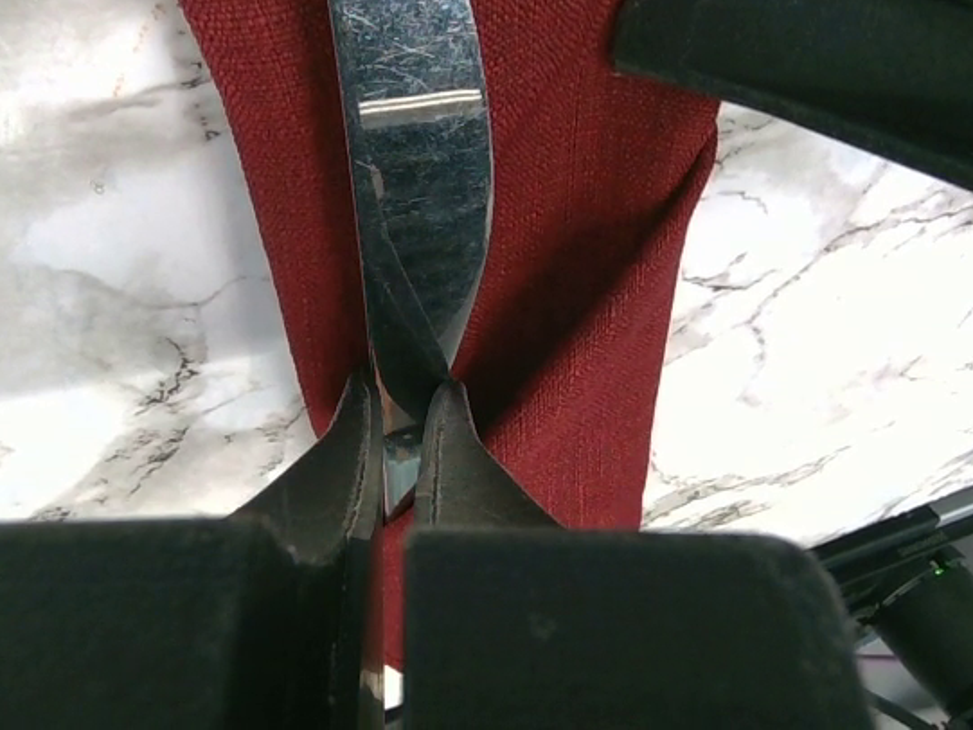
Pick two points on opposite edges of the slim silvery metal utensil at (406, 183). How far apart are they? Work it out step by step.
True span ≈ 2.2 cm
Edges: (356, 190), (489, 174)
Span in the image = √((489 - 356)² + (190 - 174)²) = 134 px
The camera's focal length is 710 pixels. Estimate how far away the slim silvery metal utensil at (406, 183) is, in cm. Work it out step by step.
Depth = focal length · true span / span in the image = 710 · 2.2 / 134 = 11.7 cm
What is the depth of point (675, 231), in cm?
15.2
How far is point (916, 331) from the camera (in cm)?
25.1
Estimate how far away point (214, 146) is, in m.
0.125
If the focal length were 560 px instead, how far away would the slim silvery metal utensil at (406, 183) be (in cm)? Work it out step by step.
Depth = focal length · true span / span in the image = 560 · 2.2 / 134 = 9.2 cm
